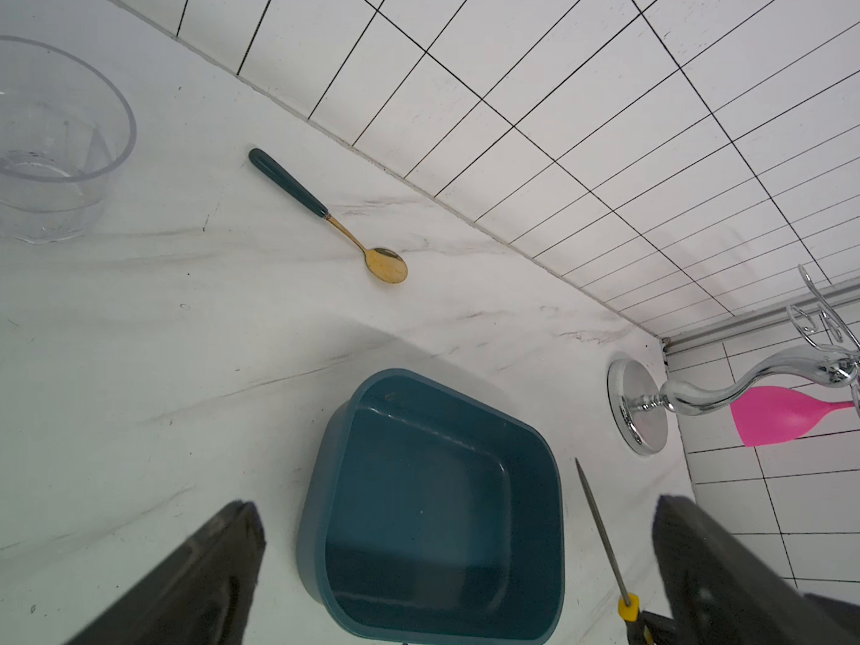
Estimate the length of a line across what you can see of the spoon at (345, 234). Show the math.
True span ≈ 18.8 cm
Edges: (251, 161), (404, 279)
Span in pixels = sqrt((404 - 251)^2 + (279 - 161)^2) = 193 px
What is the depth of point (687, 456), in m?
0.840
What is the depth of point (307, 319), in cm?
37.9
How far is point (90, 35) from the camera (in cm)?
34.4
